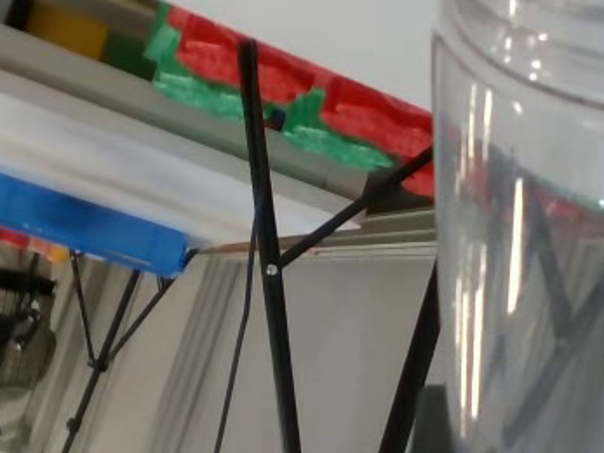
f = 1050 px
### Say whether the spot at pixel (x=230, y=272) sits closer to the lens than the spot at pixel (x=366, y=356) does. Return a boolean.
false

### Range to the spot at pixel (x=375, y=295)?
191 centimetres

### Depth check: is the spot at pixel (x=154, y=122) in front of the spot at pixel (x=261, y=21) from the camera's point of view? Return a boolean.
false

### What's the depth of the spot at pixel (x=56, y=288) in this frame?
569 centimetres

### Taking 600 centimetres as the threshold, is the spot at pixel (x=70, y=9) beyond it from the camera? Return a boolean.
false

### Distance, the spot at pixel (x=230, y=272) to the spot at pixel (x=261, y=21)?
232 centimetres

